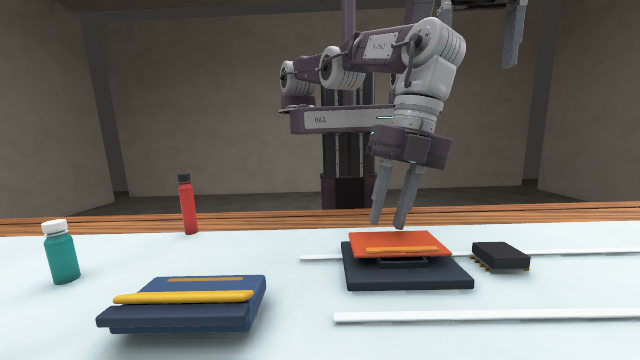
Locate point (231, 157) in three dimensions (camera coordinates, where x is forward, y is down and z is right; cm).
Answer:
(468.7, -45.1, -177.5)

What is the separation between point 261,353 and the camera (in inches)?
8.53

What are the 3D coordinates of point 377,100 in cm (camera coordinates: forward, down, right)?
(444.2, -151.1, 109.3)

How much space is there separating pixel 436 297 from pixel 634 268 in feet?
0.993

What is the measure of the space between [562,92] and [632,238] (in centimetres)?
504.7

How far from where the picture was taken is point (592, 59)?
11.078ft

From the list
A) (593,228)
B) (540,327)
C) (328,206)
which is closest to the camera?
(540,327)

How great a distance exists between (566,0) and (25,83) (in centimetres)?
812.9

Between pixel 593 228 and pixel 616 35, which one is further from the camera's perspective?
pixel 616 35

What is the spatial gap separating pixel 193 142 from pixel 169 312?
16.743 feet

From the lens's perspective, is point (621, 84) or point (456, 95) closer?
point (621, 84)

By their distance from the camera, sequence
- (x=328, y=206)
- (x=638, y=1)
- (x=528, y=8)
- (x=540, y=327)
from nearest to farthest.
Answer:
(x=540, y=327) < (x=328, y=206) < (x=638, y=1) < (x=528, y=8)

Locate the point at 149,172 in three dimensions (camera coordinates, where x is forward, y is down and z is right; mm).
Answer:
(4774, -153, -3483)

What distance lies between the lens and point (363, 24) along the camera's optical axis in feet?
13.835

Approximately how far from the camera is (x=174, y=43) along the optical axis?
4.334m

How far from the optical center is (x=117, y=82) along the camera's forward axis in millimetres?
4476

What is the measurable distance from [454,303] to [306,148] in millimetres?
4442

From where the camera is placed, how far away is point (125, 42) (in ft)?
14.264

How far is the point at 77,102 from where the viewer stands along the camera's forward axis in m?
3.896

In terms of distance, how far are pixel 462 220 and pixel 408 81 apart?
0.443 metres

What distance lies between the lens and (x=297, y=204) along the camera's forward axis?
3.869 meters

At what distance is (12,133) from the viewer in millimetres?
3072

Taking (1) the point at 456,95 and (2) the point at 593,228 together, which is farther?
(1) the point at 456,95
